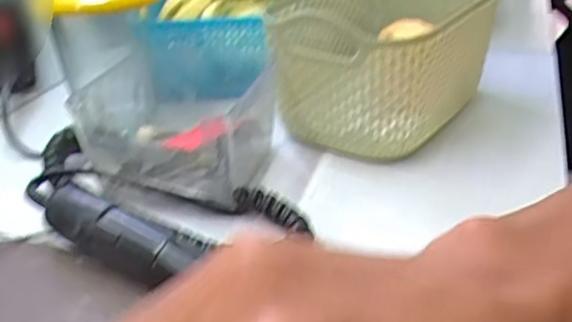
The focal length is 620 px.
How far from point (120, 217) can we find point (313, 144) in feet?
0.480

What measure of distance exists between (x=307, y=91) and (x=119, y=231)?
14.8 centimetres

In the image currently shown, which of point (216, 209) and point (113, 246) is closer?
point (113, 246)

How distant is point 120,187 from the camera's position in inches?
13.22

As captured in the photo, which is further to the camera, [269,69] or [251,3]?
[251,3]

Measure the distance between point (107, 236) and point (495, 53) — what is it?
35.3 centimetres

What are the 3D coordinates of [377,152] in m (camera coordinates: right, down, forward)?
(0.056, -0.005, 0.374)

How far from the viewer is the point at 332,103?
368 millimetres

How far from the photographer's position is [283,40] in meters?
0.362

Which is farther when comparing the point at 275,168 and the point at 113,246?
the point at 275,168

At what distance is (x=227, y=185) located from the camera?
335 millimetres

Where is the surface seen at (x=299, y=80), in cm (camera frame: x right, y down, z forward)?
(0.8, -4.9, 37.3)

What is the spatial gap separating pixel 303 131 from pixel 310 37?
0.223ft

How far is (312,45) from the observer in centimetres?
35.2

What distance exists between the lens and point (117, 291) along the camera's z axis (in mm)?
277

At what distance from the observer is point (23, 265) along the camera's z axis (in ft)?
1.002

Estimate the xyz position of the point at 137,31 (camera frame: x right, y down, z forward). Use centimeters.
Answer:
(-10.4, -9.1, 42.9)

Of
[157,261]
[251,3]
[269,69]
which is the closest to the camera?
[157,261]

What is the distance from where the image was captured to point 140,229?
0.289m

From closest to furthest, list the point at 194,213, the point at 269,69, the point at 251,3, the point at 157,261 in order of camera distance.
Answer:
the point at 157,261 → the point at 194,213 → the point at 269,69 → the point at 251,3

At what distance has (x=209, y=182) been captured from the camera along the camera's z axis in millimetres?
343

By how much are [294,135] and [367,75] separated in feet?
0.256

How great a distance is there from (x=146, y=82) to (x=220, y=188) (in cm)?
11.3
